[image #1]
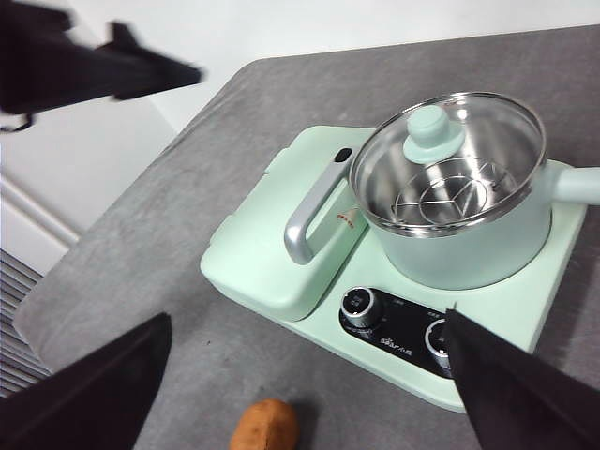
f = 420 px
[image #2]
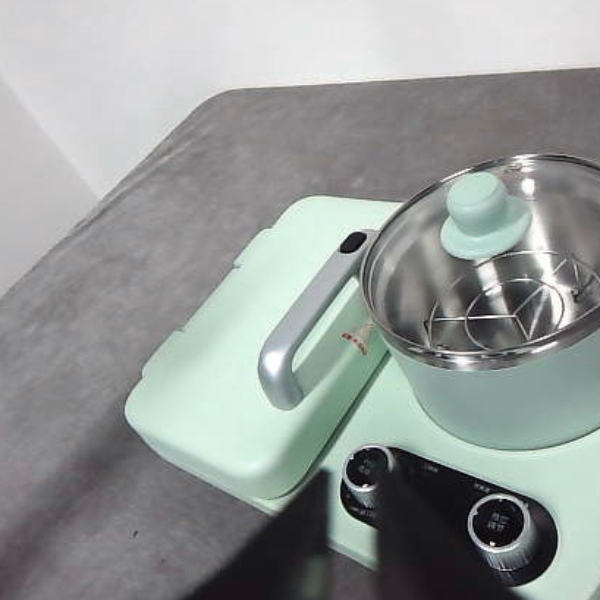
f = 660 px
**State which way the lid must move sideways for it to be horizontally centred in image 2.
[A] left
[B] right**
A

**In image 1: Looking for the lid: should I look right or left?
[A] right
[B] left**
A

